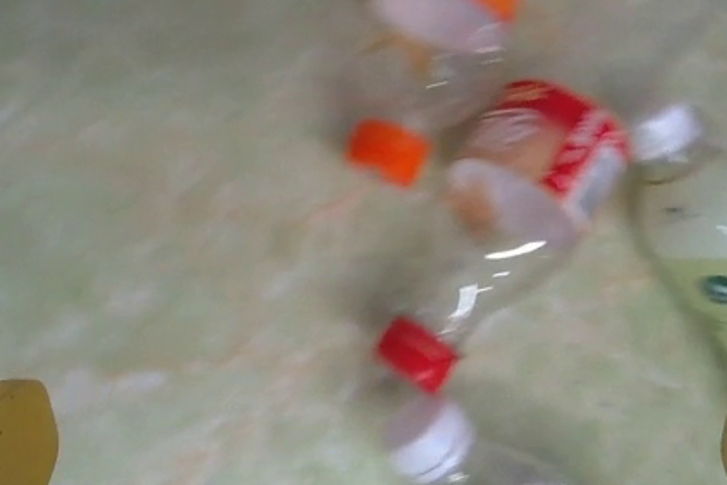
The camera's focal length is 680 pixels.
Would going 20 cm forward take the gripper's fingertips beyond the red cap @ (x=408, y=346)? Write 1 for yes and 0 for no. 1
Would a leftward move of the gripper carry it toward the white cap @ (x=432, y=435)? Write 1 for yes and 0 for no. 0
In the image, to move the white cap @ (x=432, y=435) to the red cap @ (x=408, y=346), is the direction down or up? up
